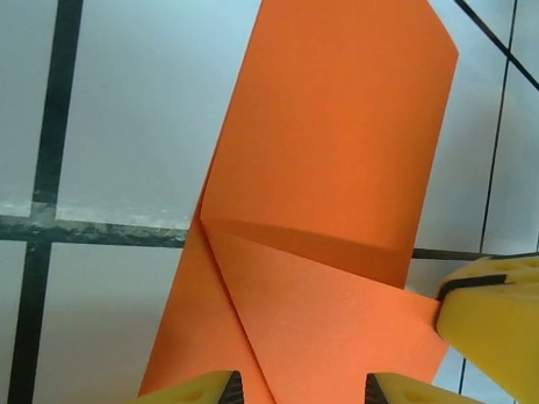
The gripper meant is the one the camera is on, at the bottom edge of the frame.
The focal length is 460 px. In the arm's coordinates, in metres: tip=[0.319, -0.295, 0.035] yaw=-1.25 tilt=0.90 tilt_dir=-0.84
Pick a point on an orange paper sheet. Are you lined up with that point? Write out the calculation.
Orange paper sheet: pixel (288, 295)
Going straight down, the gripper lands at: (223, 358)
Error right in the picture ≈ 0.020 m
Error up in the picture ≈ 0.012 m
Picture right, in the arm's axes = (cos(yaw), sin(yaw)) = (cos(-1.25), sin(-1.25)) = (0.315, -0.949)
Picture up, in the arm's axes = (-sin(yaw), cos(yaw)) = (0.949, 0.315)
Move = error right × picture right + error up × picture up = 0.020 × (0.315, -0.949) + 0.012 × (0.949, 0.315) = (0.018, -0.015) m
Goal = tip + move = (0.319, -0.295) + (0.018, -0.015) = (0.337, -0.310) m
Distance to move = √(0.018² + (-0.015)²) = 0.023 m
Lined up (within 0.02 m)? 0.023 ≥ 0.02, so no
